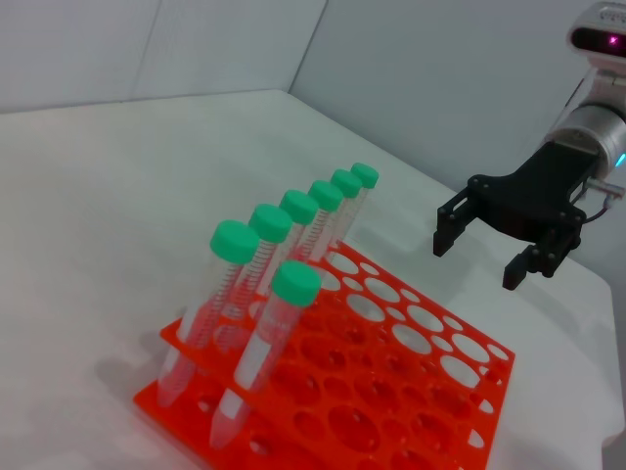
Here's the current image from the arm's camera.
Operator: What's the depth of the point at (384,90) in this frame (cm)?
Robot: That's 94.5 centimeters.
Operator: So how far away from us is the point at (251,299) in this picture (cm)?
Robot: Its depth is about 32.4 centimeters.
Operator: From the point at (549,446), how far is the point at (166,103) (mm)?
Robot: Around 534 millimeters, point to point.
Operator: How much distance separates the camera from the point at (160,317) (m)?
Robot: Approximately 0.374 meters.
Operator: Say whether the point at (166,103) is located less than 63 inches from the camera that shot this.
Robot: Yes.
